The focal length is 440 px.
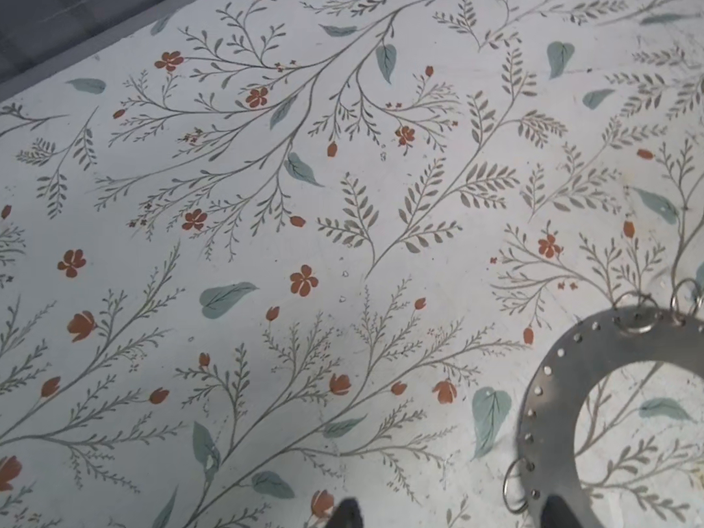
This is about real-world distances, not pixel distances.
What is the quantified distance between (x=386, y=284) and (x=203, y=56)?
0.214 meters

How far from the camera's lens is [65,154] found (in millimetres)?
339

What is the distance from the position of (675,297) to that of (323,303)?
195 mm

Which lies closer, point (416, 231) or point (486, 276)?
point (486, 276)

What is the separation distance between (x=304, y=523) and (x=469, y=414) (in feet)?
0.305

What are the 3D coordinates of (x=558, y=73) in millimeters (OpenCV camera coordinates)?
(138, -119, 271)

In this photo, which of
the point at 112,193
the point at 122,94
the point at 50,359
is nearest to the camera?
the point at 50,359

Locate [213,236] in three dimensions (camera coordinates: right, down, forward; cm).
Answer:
(-7.9, -1.5, 28.9)

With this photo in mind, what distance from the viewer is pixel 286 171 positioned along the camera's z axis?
0.964 ft

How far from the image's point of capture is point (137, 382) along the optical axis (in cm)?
26.7

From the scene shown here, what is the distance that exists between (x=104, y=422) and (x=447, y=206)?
0.705 feet

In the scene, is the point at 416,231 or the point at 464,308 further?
the point at 416,231

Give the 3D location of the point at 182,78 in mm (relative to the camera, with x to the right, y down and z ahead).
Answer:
(-112, -121, 341)

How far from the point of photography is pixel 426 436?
0.710 ft

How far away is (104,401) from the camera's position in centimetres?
26.8

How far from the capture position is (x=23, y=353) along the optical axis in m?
0.291

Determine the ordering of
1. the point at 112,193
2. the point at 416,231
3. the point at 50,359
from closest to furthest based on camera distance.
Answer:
the point at 416,231, the point at 50,359, the point at 112,193

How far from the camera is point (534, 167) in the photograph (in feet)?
0.829

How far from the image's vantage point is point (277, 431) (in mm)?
238

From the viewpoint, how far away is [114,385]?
0.885 ft

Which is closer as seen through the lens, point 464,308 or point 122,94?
point 464,308

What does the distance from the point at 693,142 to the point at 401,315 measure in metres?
0.205

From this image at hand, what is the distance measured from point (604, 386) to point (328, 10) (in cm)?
30.4
